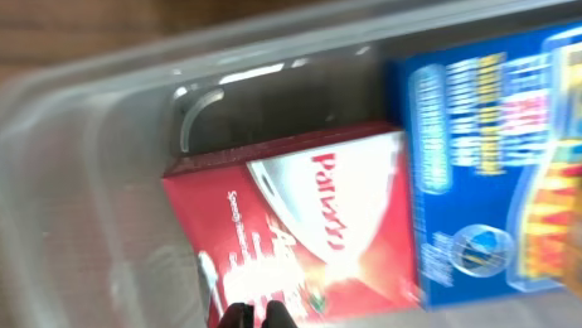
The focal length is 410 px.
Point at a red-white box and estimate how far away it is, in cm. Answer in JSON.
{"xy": [290, 203], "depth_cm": 14.6}
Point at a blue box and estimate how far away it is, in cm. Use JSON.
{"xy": [519, 99], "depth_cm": 13.7}
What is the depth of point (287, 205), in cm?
14.6
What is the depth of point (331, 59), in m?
0.17
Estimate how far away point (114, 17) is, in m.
0.17
